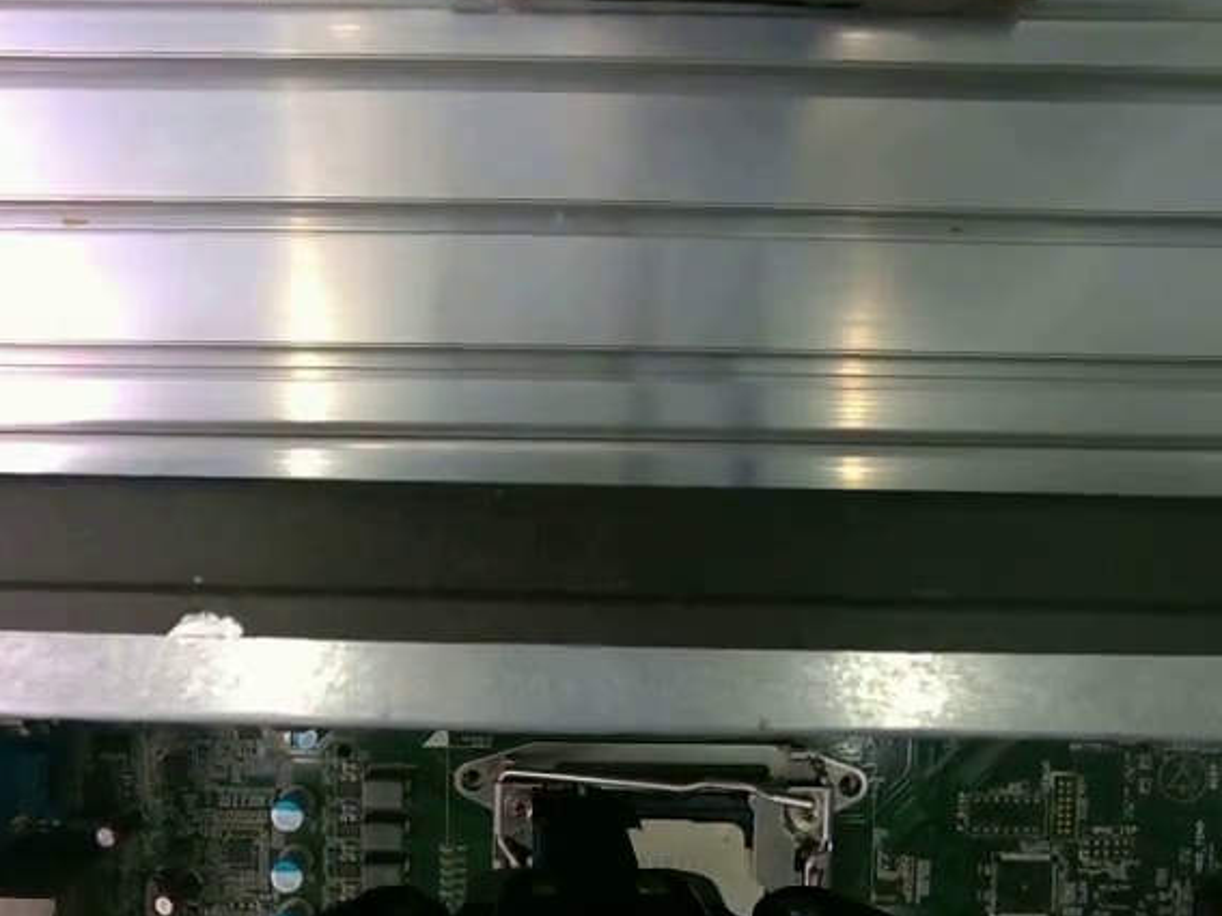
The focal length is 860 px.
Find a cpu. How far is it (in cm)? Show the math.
Location: (677, 839)
Opposite edges: (642, 823), (758, 880)
Span in the image = √((758 - 642)² + (880 - 823)²) = 129 px
Physical span ≈ 3.2 cm
Distance from the camera = focal length · physical span / span in the image = 860 · 3.2 / 129 = 21.3 cm
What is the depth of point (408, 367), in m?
0.230
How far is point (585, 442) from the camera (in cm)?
23.0
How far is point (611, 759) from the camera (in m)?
0.215
